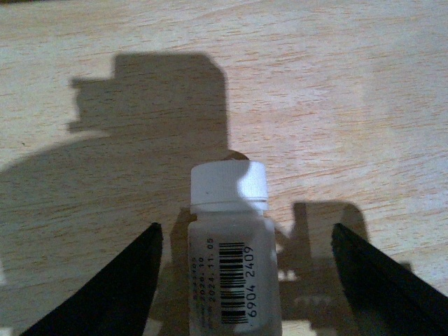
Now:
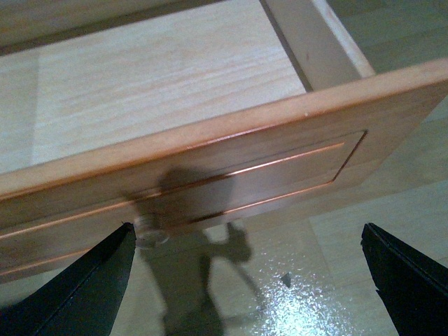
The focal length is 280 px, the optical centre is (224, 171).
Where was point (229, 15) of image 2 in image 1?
out of view
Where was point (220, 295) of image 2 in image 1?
out of view
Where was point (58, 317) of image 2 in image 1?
on the gripper
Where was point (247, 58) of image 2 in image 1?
out of view
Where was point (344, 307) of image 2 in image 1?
out of view
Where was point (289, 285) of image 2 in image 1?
out of view
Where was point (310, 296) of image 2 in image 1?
out of view
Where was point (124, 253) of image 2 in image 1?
on the gripper
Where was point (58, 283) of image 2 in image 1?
on the gripper
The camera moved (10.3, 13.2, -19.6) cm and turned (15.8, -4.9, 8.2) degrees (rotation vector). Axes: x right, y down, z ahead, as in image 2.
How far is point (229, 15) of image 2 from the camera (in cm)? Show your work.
Same point in image 1: out of view, so can't triangulate
Depth ≈ 31.3 cm
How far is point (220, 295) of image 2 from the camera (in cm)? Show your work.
Same point in image 1: out of view, so can't triangulate
Depth ≈ 51.8 cm
